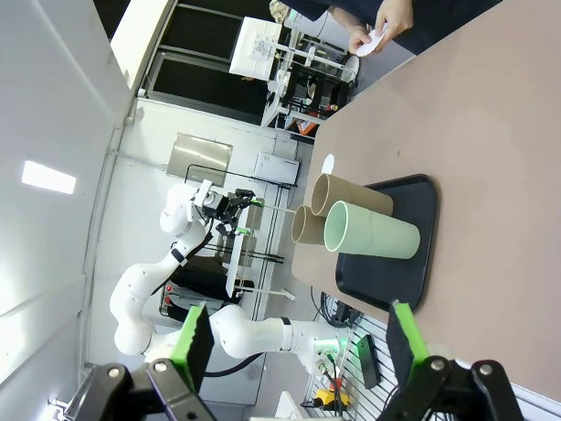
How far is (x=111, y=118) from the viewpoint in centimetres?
363.7

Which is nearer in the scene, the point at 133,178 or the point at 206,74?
the point at 133,178

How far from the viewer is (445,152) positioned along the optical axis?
0.538 m

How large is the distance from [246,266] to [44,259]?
8.087ft

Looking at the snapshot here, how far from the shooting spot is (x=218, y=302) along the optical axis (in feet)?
13.100

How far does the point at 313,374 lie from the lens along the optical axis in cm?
101.9

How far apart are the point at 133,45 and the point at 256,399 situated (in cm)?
515.9

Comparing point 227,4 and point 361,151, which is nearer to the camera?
point 361,151

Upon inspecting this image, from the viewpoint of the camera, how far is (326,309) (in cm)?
110.5

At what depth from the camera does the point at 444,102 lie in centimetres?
55.4

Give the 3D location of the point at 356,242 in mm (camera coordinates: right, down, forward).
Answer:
(122, 52, 517)

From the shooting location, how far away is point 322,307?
111.6 centimetres

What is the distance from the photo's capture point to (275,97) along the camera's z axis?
3.433m

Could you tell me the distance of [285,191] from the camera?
4626mm

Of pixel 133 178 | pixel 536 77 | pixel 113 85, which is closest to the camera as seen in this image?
pixel 536 77

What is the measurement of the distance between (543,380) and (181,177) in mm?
4402

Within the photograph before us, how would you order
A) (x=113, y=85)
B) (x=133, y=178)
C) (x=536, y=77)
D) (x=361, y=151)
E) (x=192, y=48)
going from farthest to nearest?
(x=192, y=48), (x=133, y=178), (x=113, y=85), (x=361, y=151), (x=536, y=77)

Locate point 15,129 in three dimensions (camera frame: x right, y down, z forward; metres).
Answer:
(-1.827, -0.568, 1.700)

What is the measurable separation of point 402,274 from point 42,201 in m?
2.878

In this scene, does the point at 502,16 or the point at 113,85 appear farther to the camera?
the point at 113,85

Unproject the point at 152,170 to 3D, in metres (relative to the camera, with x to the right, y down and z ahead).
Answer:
(-1.732, -0.541, 4.203)

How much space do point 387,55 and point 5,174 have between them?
3093 mm

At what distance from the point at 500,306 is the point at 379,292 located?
30.7cm
